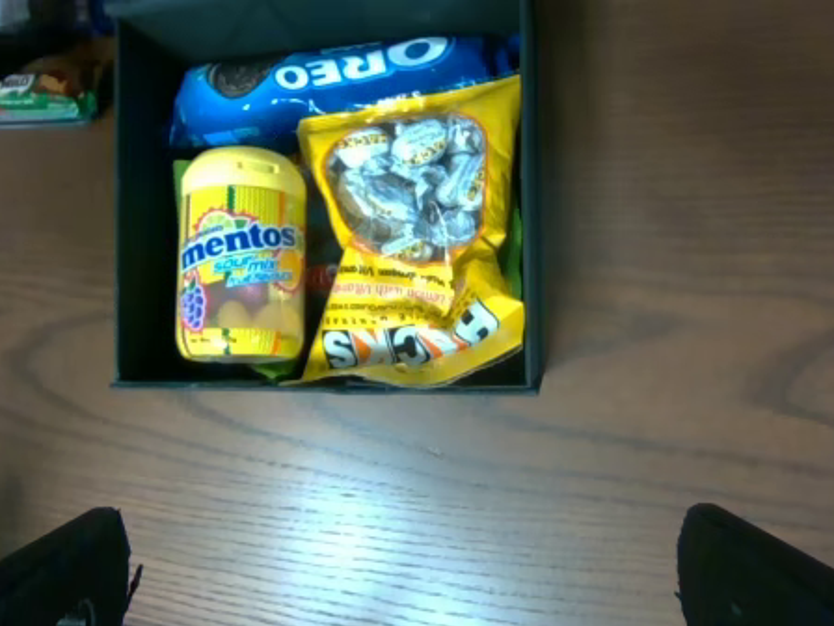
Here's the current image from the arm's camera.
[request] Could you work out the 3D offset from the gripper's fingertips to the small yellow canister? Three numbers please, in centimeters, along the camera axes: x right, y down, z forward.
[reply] (-6.4, -6.4, 16.0)
